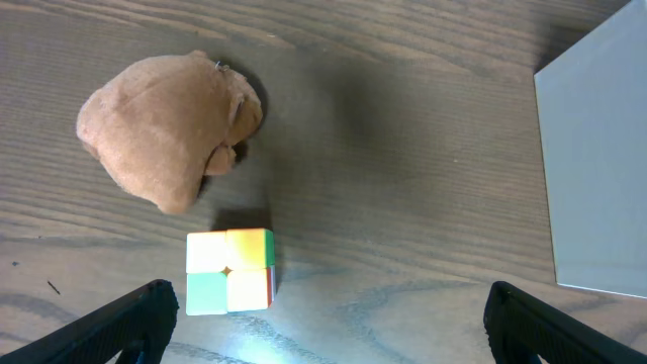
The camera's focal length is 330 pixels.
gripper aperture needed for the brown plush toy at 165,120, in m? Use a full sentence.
A gripper closing on the brown plush toy at 165,120 needs an opening of about 0.098 m.
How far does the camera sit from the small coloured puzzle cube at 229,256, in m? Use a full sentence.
The camera is separated from the small coloured puzzle cube at 229,256 by 0.203 m.
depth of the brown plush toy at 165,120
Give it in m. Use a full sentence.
The brown plush toy at 165,120 sits 0.186 m from the camera.
